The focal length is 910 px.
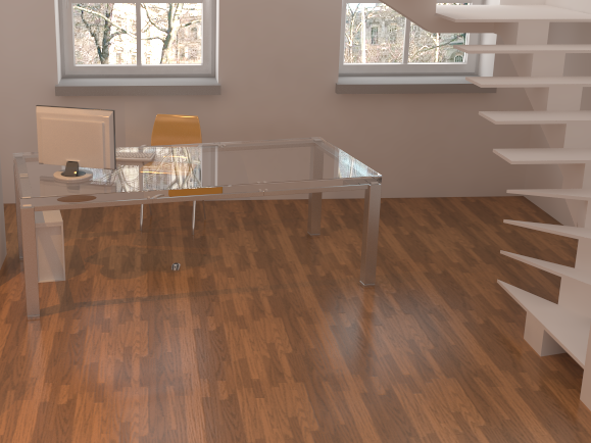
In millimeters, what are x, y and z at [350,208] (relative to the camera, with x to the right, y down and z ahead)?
(451, -107, 7588)

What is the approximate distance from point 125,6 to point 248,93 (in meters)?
2.40

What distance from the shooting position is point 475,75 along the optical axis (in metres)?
8.06

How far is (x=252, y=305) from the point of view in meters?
5.61

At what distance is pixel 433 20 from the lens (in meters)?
6.81

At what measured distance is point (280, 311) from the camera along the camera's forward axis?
18.2ft

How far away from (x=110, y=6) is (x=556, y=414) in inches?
248

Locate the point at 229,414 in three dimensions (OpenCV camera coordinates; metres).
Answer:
(-0.32, 0.93, 4.37)

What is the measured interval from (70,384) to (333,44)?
12.9 ft

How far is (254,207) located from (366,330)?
241cm

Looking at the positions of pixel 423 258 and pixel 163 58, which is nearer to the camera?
pixel 423 258

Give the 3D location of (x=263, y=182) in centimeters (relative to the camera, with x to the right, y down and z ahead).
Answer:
(-20, -24, 554)

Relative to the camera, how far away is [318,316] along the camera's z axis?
5499mm

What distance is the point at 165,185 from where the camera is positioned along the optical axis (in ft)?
17.7

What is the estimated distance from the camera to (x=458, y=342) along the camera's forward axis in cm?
526

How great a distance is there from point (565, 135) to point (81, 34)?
5254 mm

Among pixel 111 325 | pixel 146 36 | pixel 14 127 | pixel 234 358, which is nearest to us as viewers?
pixel 234 358

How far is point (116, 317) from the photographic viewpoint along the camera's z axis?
5356mm

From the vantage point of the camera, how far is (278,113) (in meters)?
7.53

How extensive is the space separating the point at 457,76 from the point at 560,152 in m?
2.44

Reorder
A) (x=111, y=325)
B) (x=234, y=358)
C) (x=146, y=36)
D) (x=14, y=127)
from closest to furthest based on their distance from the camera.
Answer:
(x=234, y=358), (x=111, y=325), (x=14, y=127), (x=146, y=36)

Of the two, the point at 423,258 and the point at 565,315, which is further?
the point at 423,258

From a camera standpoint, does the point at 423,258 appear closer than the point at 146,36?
Yes
